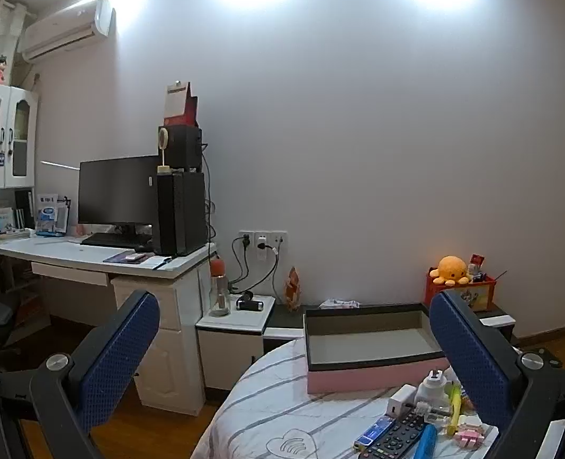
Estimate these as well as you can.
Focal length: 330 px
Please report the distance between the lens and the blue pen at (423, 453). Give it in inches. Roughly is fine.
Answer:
roughly 12 in
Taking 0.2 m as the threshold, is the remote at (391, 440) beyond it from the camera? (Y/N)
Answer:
Y
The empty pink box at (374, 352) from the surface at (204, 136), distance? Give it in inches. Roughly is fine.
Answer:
roughly 54 in
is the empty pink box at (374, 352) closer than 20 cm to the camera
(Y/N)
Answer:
N
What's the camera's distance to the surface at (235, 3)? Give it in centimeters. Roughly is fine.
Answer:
roughly 149 cm
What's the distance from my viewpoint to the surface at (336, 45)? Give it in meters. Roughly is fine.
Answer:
roughly 1.46 m
